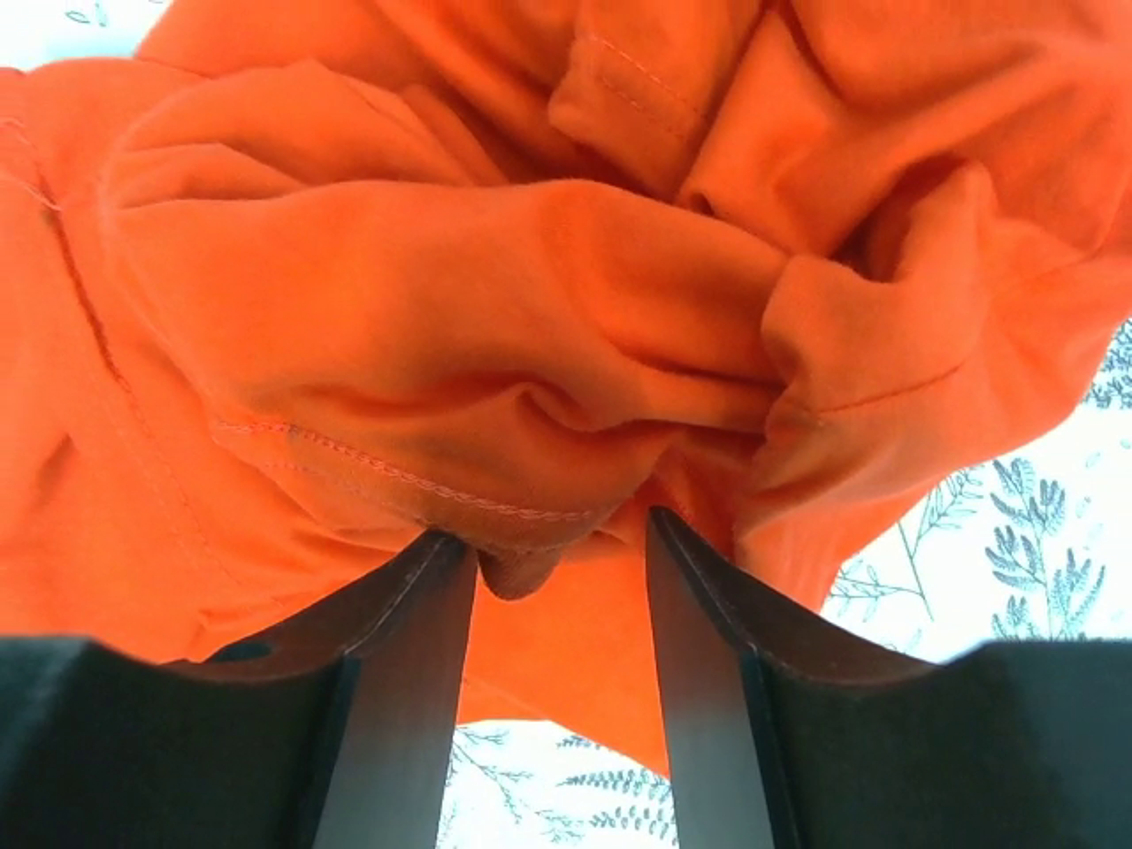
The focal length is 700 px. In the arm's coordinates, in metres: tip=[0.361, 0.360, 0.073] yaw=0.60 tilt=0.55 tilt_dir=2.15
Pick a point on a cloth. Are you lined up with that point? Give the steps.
Cloth: at (508, 275)
Where the gripper would land: (560, 521)
Gap right in the image ≈ -0.008 m
Gap up in the image ≈ 0.054 m
Image right, in the arm's axes = (cos(yaw), sin(yaw)) = (cos(0.60), sin(0.60)) = (0.825, 0.565)
Image up, in the arm's axes = (-sin(yaw), cos(yaw)) = (-0.565, 0.825)
Move = gap right * image right + gap up * image up = -0.008 * (0.825, 0.565) + 0.054 * (-0.565, 0.825) = (-0.037, 0.040) m
Goal = tip + move = (0.361, 0.360) + (-0.037, 0.040) = (0.324, 0.400) m
Length of the move = sqrt((-0.037)^2 + 0.040^2) = 0.054 m
Lined up (within 0.02 m)? 0.054 >= 0.02, so no
